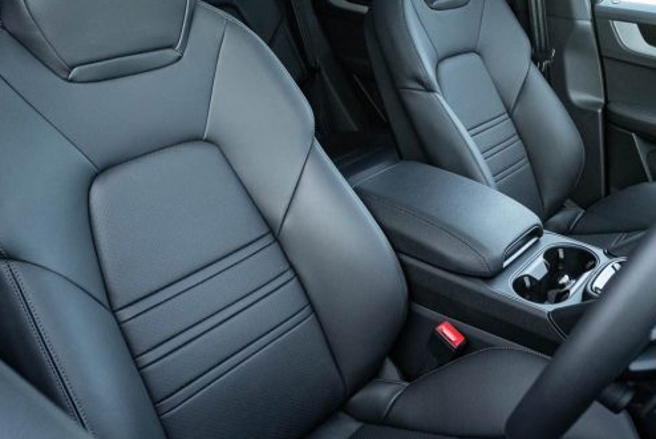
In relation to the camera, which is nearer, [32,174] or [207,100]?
[32,174]

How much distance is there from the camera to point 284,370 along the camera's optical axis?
4.55 feet

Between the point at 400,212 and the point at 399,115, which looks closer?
the point at 400,212

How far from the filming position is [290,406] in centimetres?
138

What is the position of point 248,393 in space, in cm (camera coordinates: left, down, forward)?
(13, 30, 133)

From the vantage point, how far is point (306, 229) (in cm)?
144

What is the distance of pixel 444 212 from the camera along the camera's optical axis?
1.68 metres

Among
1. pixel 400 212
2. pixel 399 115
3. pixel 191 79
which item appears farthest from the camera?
pixel 399 115

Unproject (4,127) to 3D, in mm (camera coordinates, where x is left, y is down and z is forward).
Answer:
(467, -140, 1140)

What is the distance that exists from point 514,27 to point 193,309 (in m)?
1.64

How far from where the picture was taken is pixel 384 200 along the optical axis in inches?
69.5

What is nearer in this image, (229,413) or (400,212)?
(229,413)

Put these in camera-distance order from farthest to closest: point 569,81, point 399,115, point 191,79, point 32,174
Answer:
point 569,81 > point 399,115 > point 191,79 > point 32,174

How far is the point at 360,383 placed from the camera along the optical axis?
1520 mm

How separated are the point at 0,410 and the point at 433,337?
1131mm

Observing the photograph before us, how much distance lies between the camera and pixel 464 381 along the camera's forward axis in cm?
141

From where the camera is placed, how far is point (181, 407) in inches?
49.5

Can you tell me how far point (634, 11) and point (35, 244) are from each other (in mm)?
2201

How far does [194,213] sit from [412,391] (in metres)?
0.55

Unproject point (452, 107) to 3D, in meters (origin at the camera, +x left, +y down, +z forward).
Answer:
(-0.39, -0.35, 2.20)

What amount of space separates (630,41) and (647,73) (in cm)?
14

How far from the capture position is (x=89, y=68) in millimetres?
1254

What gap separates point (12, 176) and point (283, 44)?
95.5 inches
